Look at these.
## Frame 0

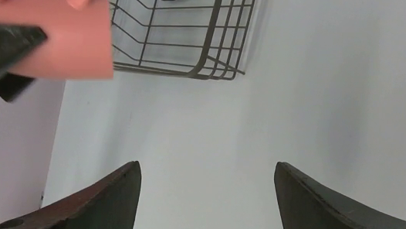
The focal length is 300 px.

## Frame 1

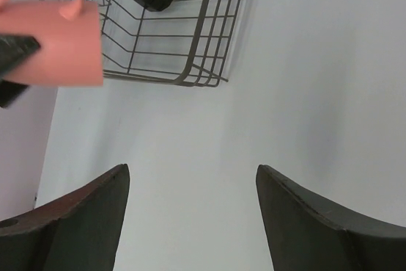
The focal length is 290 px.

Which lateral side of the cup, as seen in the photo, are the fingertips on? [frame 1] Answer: right
